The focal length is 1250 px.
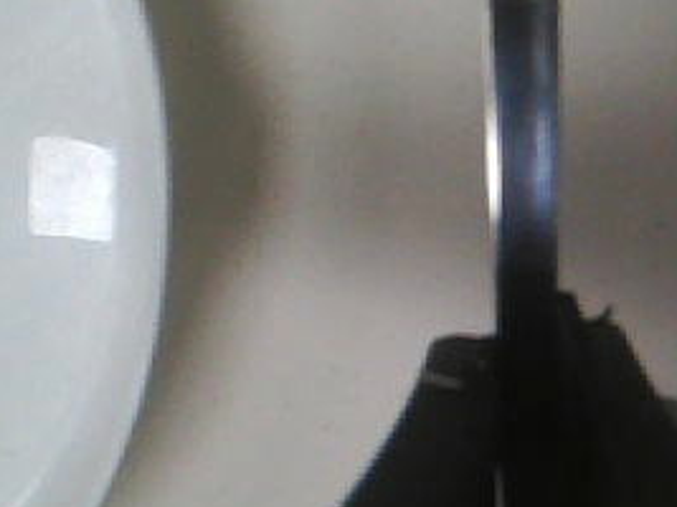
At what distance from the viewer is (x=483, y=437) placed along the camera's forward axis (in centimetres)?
9.5

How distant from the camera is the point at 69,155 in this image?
0.185 m

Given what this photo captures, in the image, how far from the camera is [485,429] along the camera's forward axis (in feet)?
0.314

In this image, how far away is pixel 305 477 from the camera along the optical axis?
0.640 ft

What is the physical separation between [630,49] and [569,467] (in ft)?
0.295

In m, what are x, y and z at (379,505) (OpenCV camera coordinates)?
(0.003, 0.017, 0.087)

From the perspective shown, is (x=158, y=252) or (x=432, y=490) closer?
(x=432, y=490)

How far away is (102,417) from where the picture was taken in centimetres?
19.0

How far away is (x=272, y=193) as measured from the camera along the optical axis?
0.186m

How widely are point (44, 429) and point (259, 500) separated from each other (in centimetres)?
3.3

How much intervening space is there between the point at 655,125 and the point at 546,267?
0.067m

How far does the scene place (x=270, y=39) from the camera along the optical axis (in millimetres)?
181

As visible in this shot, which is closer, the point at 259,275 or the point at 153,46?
the point at 153,46

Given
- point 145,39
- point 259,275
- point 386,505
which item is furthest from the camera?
point 259,275

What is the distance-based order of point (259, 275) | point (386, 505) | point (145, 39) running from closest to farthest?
point (386, 505) → point (145, 39) → point (259, 275)

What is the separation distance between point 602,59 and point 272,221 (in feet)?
0.177

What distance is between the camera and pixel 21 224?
0.628 feet

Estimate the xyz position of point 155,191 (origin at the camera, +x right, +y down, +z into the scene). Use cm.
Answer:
(-2.5, -0.9, 17.7)

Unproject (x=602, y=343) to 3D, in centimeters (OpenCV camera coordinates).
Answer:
(2.3, 0.8, 11.0)

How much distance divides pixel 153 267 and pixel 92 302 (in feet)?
0.044

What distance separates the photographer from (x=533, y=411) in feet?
0.326

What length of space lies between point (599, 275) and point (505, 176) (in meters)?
0.079

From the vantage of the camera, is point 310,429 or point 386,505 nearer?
point 386,505
